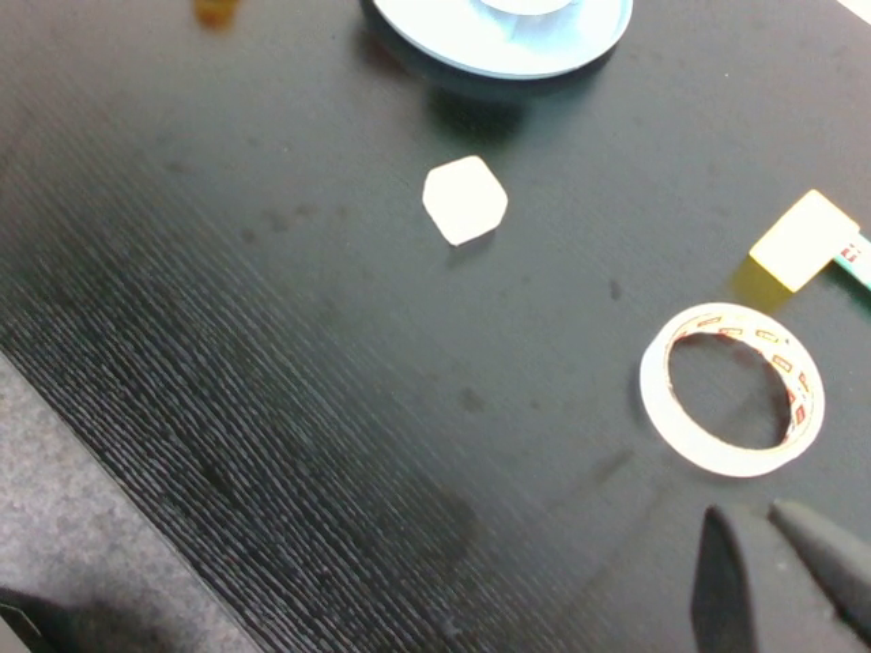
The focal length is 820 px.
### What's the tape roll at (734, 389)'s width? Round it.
9 centimetres.

